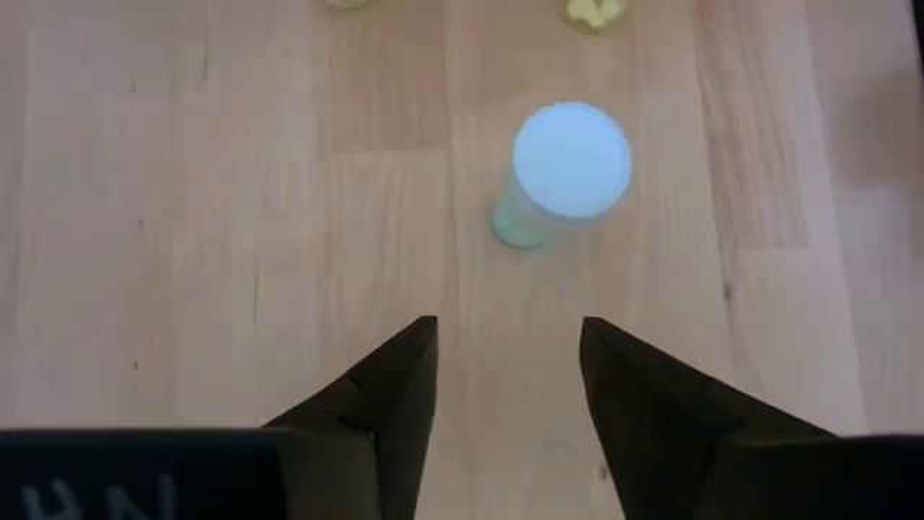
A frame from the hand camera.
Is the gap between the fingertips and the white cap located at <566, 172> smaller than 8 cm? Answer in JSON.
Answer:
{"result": true}
